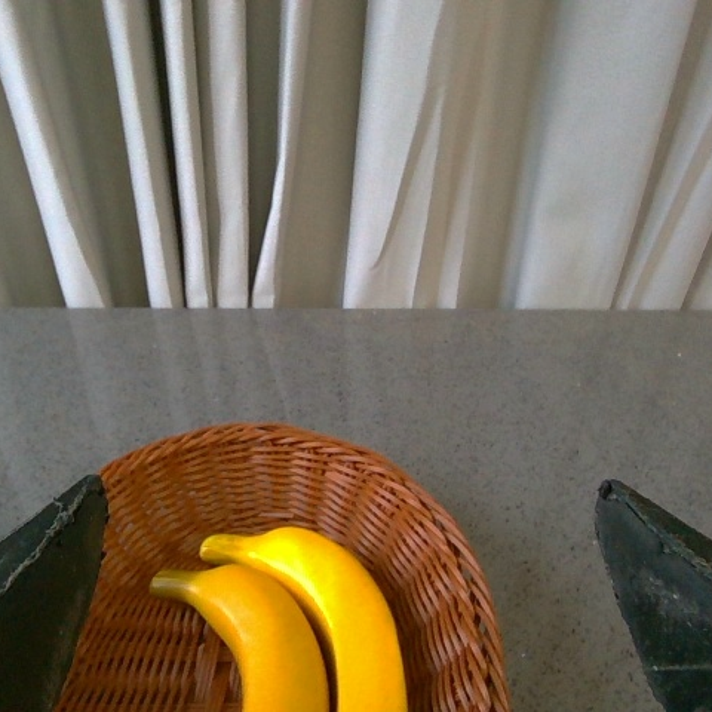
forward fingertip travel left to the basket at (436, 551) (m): 0.141
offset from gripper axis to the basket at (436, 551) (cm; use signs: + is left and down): -6.1, 16.9
